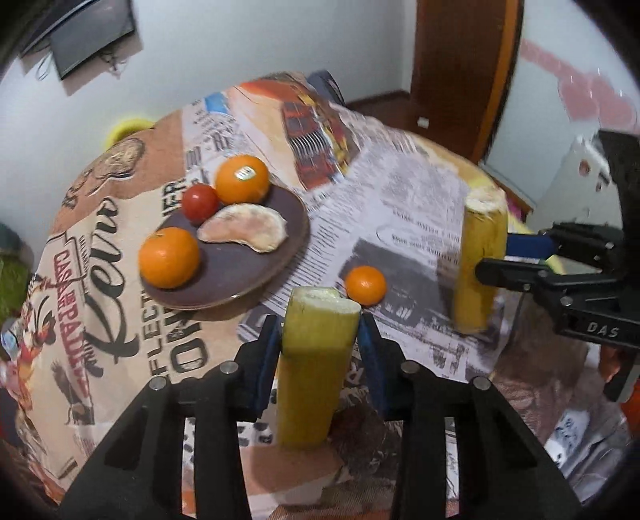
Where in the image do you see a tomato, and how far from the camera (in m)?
[200, 202], 0.254 m

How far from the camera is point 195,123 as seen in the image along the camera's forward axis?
40.6 centimetres

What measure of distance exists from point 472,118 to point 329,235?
1944 millimetres

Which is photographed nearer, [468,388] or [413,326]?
[468,388]

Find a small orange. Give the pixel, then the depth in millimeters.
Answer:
(366, 285), 194 millimeters

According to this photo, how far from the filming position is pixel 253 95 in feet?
1.375

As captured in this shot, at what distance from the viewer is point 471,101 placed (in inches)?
51.79

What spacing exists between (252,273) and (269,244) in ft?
0.101

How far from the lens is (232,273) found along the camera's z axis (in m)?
0.219

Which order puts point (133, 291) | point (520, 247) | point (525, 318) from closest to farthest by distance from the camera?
point (520, 247)
point (525, 318)
point (133, 291)

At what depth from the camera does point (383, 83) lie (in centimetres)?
160.1

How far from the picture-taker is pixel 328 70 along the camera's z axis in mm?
1259

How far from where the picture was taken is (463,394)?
0.060 meters

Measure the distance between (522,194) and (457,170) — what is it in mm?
1038

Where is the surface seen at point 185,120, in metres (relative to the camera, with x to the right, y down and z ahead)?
(-0.297, -0.300, 0.416)

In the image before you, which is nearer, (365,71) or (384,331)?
(384,331)

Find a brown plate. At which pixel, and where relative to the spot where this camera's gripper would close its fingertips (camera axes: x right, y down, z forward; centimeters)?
(248, 264), offset (-6.8, -2.8, 9.4)

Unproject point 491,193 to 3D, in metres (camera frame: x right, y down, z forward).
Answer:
(0.118, -0.045, 0.136)

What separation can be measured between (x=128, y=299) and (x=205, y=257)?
0.113 meters

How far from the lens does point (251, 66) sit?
3.215ft
